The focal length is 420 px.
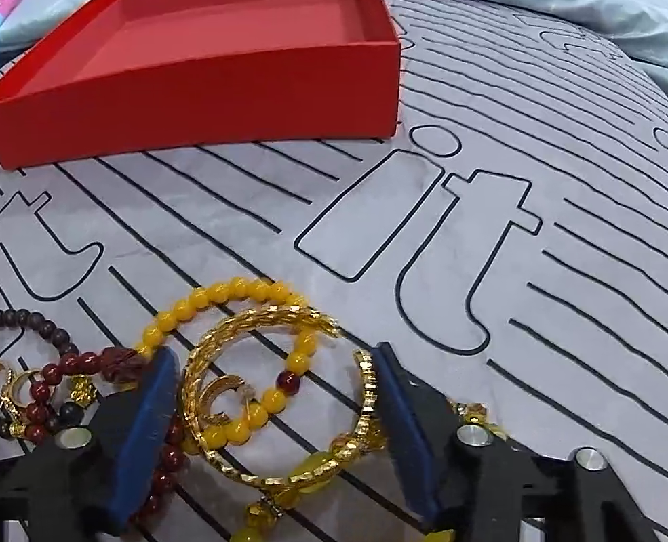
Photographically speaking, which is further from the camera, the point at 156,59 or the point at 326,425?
the point at 156,59

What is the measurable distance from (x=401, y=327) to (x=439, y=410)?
1.98 inches

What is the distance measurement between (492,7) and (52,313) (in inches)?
16.32

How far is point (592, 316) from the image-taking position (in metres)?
0.138

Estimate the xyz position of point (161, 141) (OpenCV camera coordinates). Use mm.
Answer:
(-85, -65, 191)

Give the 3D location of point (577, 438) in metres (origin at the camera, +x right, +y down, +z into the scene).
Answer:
(0.081, 0.055, 0.113)

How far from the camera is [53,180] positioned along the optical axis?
0.189 metres

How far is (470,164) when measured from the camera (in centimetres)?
18.5

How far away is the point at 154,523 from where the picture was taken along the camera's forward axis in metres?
0.101

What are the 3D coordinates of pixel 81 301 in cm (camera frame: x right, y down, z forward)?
(-9.9, 1.3, 14.5)

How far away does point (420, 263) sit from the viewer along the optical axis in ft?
0.505

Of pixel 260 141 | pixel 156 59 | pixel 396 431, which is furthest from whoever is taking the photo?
pixel 156 59

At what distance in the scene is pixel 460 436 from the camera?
0.079m

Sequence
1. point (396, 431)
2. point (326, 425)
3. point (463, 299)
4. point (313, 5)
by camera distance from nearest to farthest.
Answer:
1. point (396, 431)
2. point (326, 425)
3. point (463, 299)
4. point (313, 5)

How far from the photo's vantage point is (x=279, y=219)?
0.167m

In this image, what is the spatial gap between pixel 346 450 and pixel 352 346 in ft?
0.127

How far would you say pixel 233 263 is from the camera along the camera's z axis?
15.5 cm

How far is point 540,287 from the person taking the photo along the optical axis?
14.6 centimetres

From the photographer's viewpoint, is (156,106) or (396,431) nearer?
(396,431)

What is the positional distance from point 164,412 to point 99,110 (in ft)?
0.511

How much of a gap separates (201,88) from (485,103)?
154 millimetres

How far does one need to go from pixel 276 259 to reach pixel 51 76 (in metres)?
0.242
